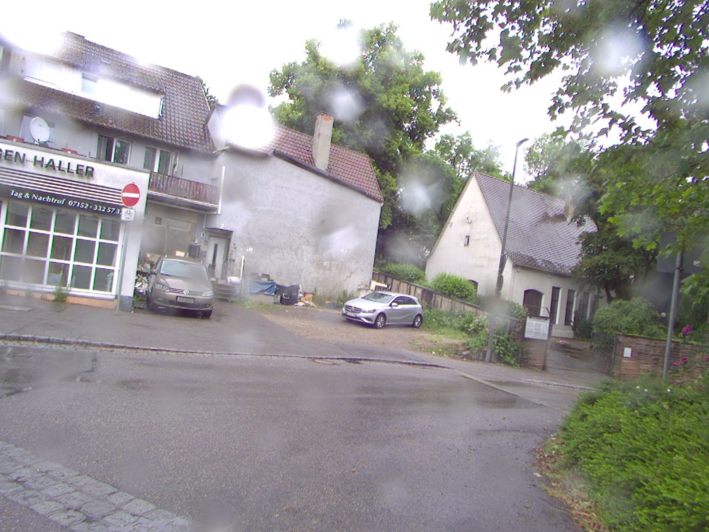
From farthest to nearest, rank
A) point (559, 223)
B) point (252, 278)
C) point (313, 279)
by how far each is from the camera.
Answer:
point (559, 223), point (313, 279), point (252, 278)

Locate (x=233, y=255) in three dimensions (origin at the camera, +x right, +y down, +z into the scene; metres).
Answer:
(-6.08, -0.49, 25.24)

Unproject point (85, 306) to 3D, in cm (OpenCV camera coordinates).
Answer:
(-700, 104, 1312)

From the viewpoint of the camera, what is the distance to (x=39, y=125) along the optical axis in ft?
69.0

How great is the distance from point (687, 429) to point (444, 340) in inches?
591

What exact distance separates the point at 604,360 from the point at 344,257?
46.5 feet

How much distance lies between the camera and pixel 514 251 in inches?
1207

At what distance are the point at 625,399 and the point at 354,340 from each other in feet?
38.7

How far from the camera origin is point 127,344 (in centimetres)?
904

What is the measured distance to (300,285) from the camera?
25.9 metres

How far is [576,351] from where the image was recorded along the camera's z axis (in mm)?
23911

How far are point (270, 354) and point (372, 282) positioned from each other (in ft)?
69.4

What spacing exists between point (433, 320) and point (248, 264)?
9.82 m

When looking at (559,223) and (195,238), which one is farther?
(559,223)

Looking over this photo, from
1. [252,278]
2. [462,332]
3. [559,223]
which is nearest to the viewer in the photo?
[462,332]

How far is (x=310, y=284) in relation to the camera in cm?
2710

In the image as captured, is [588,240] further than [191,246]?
Yes

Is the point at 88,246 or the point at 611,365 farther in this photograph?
the point at 611,365

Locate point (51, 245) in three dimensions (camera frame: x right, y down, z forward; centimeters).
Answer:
(-779, -50, 1307)

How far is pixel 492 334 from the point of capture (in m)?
17.9

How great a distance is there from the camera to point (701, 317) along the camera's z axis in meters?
24.3

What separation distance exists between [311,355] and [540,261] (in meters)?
23.5

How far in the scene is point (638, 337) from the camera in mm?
20108
